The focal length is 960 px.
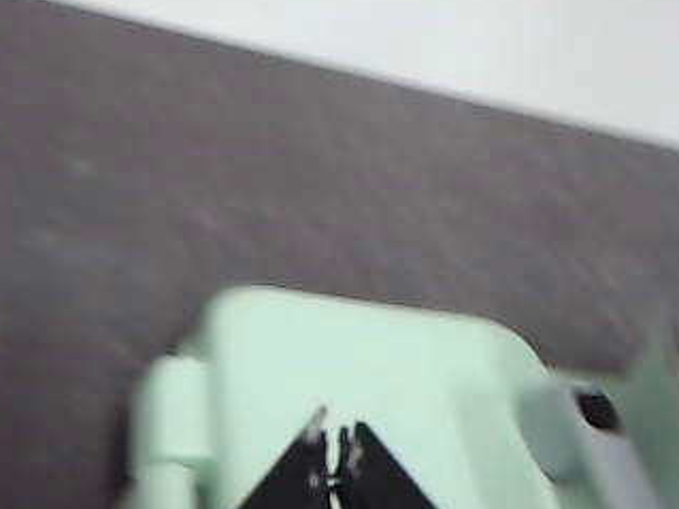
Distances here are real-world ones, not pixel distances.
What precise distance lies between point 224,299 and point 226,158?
242mm

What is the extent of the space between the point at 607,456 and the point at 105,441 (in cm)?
21.9

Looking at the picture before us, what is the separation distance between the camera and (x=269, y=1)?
0.741 meters

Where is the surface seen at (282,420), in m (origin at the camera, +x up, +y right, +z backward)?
(-0.063, -0.022, -0.370)

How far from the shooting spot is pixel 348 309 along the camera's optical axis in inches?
16.95

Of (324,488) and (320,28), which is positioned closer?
(324,488)

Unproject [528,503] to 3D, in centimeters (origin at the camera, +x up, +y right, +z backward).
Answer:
(-9.8, 7.4, -38.4)

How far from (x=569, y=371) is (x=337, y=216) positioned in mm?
177

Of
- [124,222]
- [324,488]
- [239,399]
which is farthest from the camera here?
[124,222]

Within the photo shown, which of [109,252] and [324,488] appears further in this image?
[109,252]

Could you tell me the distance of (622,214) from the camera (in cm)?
78.2

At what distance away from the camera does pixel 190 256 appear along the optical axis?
0.553m

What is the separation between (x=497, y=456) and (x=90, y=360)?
202mm

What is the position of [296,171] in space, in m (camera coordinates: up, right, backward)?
(0.057, -0.029, -0.656)

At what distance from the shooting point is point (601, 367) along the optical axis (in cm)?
62.3

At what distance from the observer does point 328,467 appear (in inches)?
4.22

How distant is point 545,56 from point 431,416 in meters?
0.510

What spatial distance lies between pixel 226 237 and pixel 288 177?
8.9 cm

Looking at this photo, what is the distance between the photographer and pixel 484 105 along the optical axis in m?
0.839

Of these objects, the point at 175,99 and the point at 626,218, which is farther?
the point at 626,218

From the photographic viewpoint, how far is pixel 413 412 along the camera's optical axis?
1.308 feet

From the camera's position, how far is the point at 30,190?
1.781ft

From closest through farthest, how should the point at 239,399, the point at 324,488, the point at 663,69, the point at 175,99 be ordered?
the point at 324,488 < the point at 239,399 < the point at 175,99 < the point at 663,69
